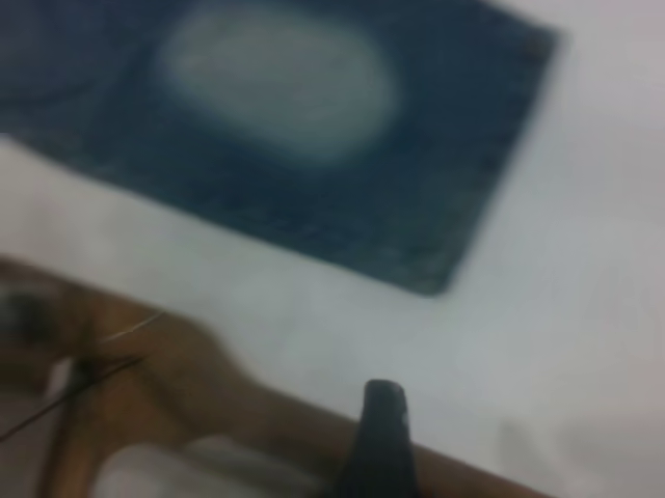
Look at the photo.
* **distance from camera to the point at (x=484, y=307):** 358 mm
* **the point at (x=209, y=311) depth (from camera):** 405 mm
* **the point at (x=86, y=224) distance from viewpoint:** 442 mm
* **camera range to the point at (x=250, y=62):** 429 mm
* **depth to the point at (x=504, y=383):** 348 mm
